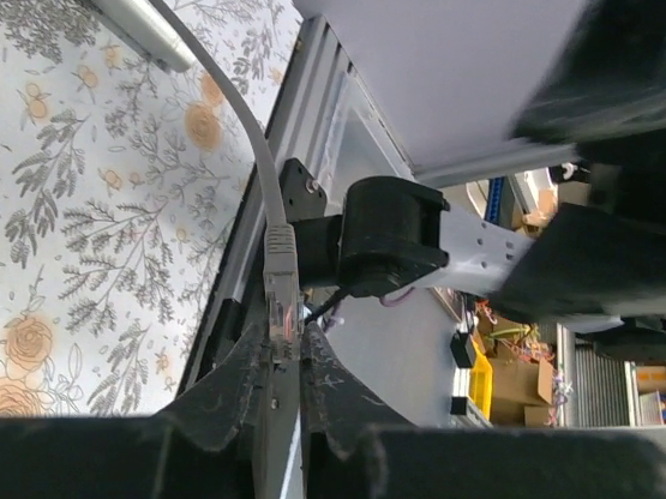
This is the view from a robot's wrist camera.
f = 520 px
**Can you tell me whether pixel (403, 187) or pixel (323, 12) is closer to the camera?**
Pixel (403, 187)

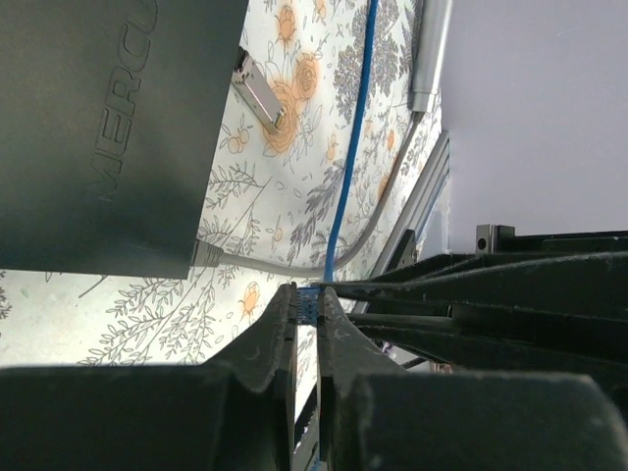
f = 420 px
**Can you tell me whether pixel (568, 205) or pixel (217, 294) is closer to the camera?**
Pixel (217, 294)

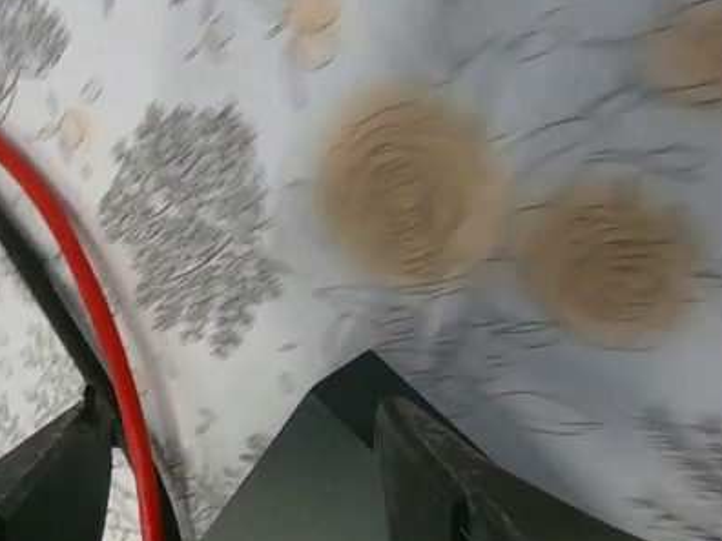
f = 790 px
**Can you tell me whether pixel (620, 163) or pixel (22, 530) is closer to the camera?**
Pixel (22, 530)

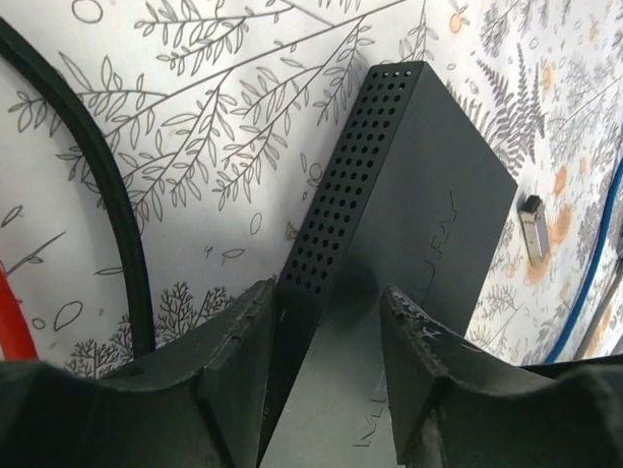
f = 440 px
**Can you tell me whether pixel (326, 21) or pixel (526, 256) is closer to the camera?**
Pixel (326, 21)

